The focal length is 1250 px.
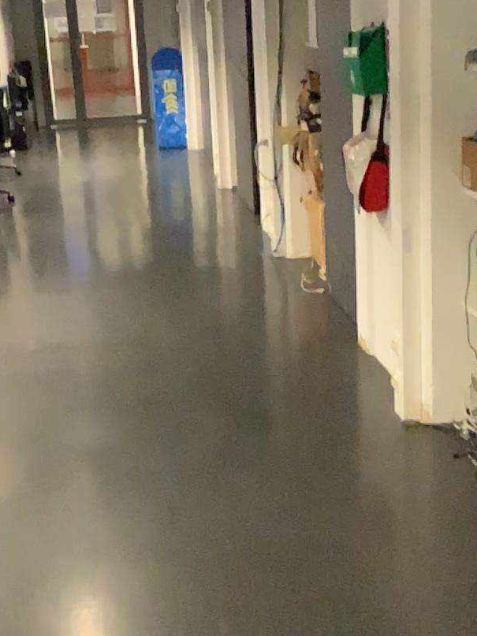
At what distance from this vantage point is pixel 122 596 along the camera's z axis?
330 centimetres

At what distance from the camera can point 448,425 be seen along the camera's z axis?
4359 millimetres

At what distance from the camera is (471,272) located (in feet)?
13.6

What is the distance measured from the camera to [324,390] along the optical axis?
15.9 feet

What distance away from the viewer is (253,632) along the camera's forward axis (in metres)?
3.09

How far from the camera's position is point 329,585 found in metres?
3.32

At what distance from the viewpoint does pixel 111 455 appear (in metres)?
4.33
